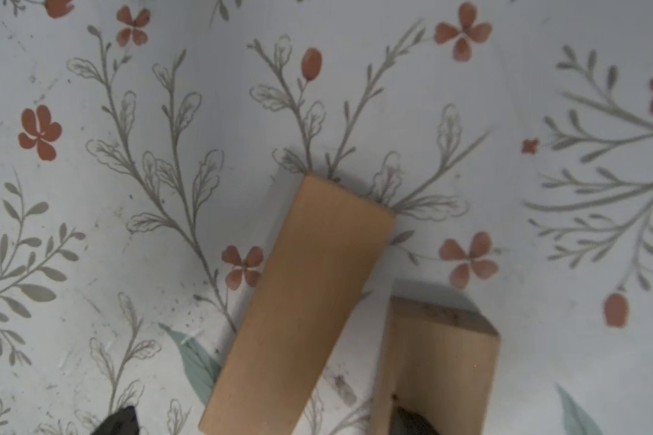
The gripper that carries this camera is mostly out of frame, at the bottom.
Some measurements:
From the camera, how far is the plain tan wooden block at (334, 233) in mm? Roughly is fine.
99 mm.
What direction, left or right, puts the gripper in line with the plain tan wooden block at (334, 233)?
Right.
